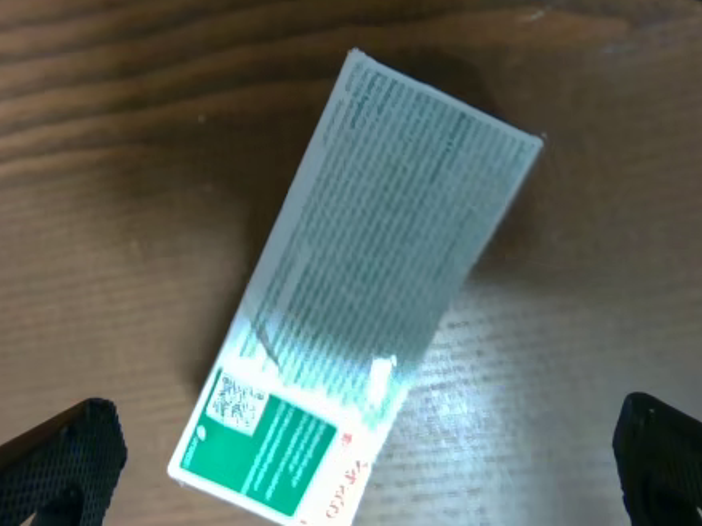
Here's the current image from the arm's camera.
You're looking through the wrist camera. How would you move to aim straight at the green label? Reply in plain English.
Roughly 1.0 in to the left and 1.4 in down.
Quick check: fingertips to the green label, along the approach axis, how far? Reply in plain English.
1.1 in.
